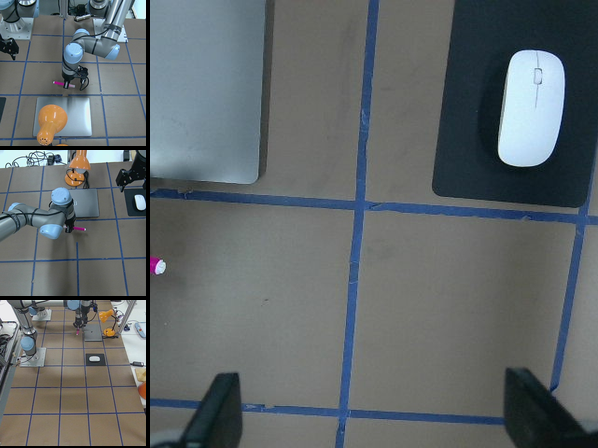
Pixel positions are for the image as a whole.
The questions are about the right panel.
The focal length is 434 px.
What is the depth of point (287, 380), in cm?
49.1
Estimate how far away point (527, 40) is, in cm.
43.2
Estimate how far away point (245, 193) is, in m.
0.454
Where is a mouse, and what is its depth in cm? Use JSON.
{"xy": [531, 108], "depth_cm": 42.0}
